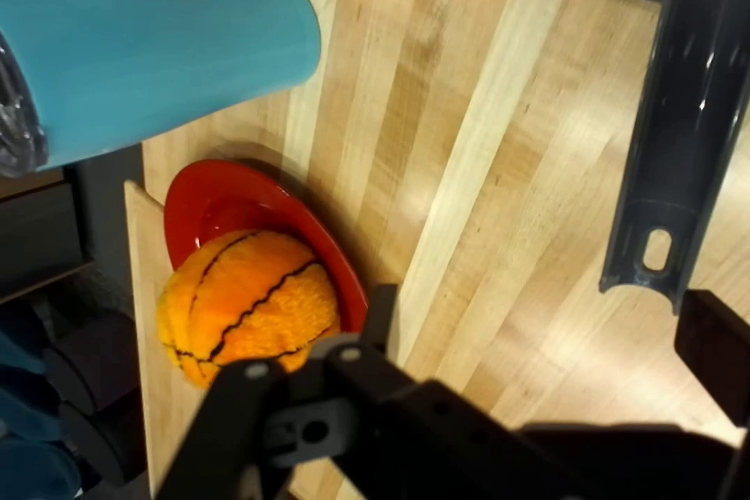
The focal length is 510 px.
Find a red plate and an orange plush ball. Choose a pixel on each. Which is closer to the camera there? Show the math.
Red plate: at (227, 199), depth ≈ 43.2 cm
Orange plush ball: at (249, 300), depth ≈ 35.6 cm
Compare the depths: 35.6 < 43.2
Answer: orange plush ball
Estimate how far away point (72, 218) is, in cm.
308.1
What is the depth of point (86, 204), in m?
2.94
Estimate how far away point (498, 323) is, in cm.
35.1
